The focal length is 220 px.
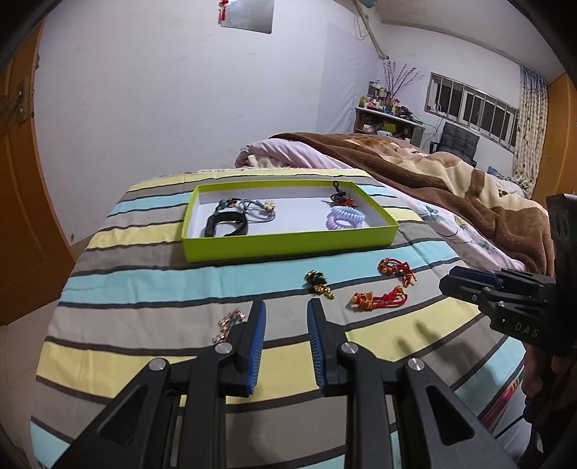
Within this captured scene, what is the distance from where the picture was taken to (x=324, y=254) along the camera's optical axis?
0.881 ft

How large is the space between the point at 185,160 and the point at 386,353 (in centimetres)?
136.3

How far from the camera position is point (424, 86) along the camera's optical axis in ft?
5.388

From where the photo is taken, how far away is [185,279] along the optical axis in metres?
0.217

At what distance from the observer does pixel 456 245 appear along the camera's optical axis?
45.9 cm

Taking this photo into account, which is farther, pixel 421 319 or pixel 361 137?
pixel 361 137

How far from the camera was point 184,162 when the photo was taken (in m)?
1.169

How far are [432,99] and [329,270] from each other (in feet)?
9.030

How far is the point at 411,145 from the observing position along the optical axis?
4.787ft

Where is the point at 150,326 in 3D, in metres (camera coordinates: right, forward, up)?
(-0.124, 0.168, -0.072)

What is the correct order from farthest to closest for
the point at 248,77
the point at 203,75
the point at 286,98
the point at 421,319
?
the point at 286,98
the point at 248,77
the point at 203,75
the point at 421,319

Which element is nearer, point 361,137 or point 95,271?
point 95,271

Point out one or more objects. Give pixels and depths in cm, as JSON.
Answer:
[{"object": "bench", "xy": [152, 285], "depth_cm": 20.4}, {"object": "charm", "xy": [341, 197], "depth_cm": 35.4}]

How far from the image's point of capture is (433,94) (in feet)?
5.345

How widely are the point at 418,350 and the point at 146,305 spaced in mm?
269

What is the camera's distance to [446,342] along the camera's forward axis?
0.172 metres

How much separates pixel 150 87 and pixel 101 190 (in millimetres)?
610

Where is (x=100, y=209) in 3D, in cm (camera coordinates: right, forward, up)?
(-103.4, 90.8, 21.5)
